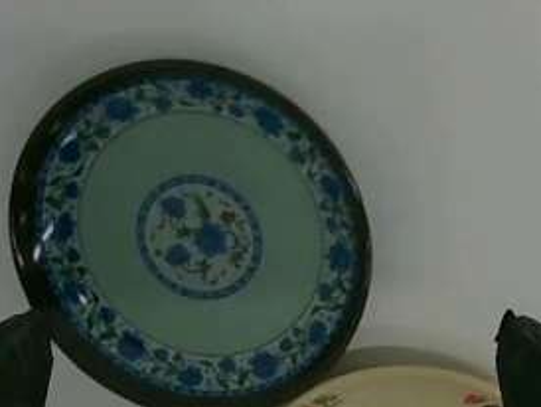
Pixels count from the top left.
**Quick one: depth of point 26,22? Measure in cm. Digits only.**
31.8

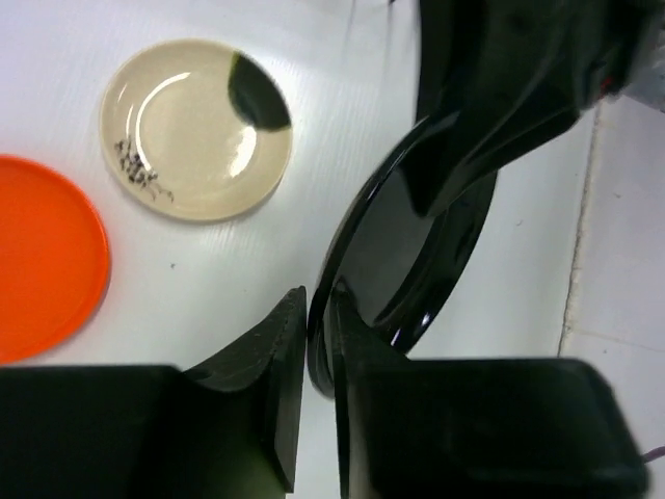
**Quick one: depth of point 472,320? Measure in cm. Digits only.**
41.1

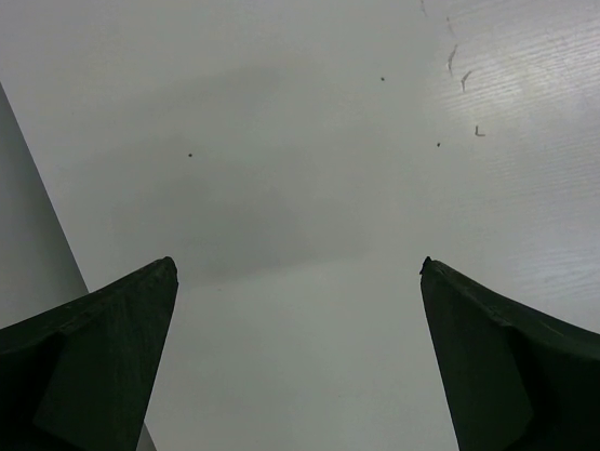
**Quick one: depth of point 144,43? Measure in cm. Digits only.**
32.3

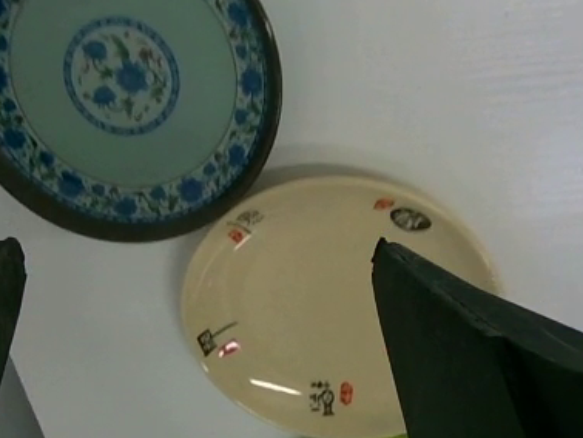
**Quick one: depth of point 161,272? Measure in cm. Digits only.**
31.2

